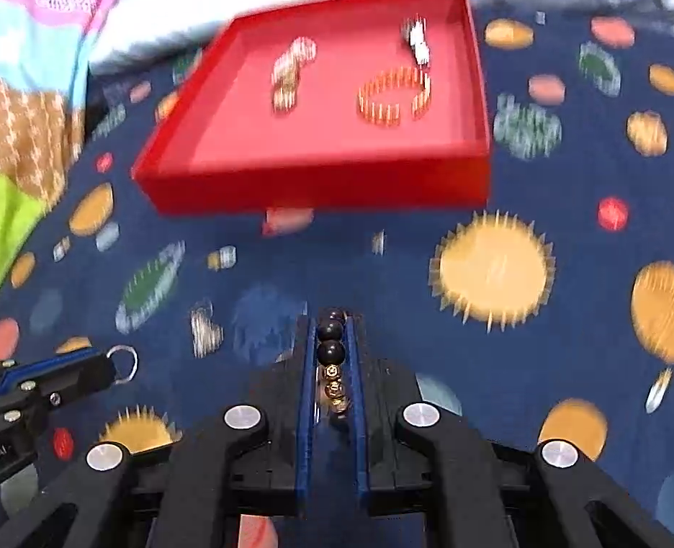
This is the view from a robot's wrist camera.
Can you tell how far the small charm at (x=123, y=361) is from the camera (cm)? No need to be exact. Say it as you would aloud.
=> Twenty-seven centimetres
Which sits further from the lens, the red tray at (x=316, y=183) or the spot at (x=232, y=96)?
=> The spot at (x=232, y=96)
Okay, the spot at (x=304, y=413) versus the spot at (x=205, y=219): which one's closer to the camera?
=> The spot at (x=304, y=413)
